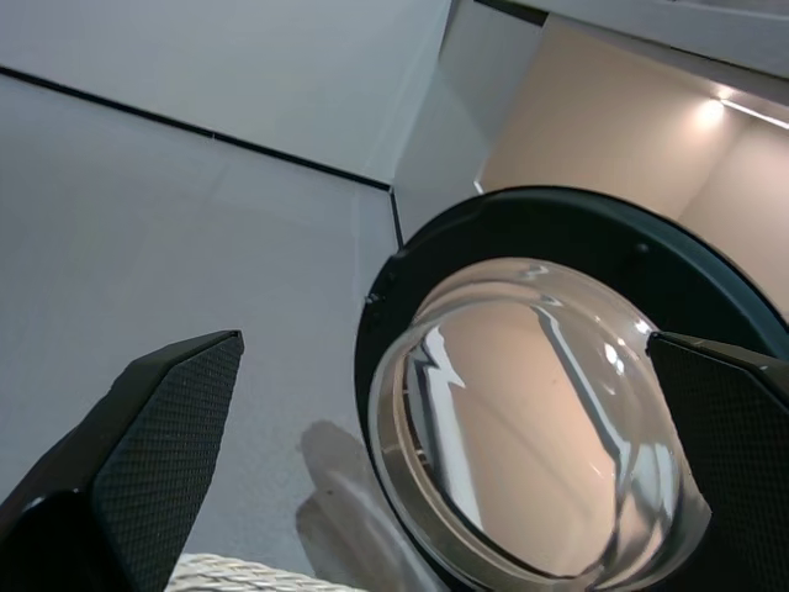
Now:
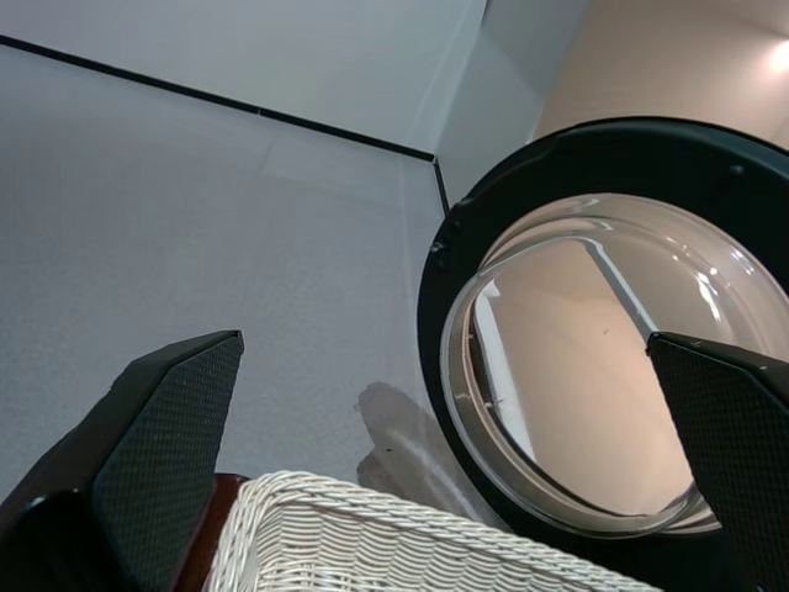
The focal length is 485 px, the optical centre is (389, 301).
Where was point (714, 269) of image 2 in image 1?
[622, 340]
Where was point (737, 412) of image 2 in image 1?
on the gripper
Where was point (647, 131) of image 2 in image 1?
[564, 204]
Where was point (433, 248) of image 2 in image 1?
[368, 300]
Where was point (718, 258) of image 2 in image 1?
[626, 329]
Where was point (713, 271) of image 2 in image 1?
[621, 342]
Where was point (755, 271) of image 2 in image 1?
hidden
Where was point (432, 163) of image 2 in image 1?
[388, 193]
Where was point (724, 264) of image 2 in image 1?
[632, 335]
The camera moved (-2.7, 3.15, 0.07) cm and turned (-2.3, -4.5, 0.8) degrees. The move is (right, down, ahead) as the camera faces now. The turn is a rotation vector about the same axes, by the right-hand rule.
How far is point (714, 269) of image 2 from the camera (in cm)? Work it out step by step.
Same point in image 1: (622, 340)
Lens distortion: small
Corrected for the turn = (622, 340) rotated by (2.3, 4.5, -0.8) degrees = (671, 318)
Parallax in y = 318 − 269 = 49 px
Pixels from centre = 318 − 301 = 17 px
Depth = (focal length × move down − pixels from centre × move ahead) ÷ parallax = (485 × 3.15 − 17 × 0.07) ÷ 49 = (1527.75 − 1.19) ÷ 49 = 1526.56 ÷ 49 = 31.2 cm
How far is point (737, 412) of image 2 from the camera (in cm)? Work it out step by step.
Same point in image 1: it moves with the camera, so can't triangulate
Depth ≈ 9.0 cm
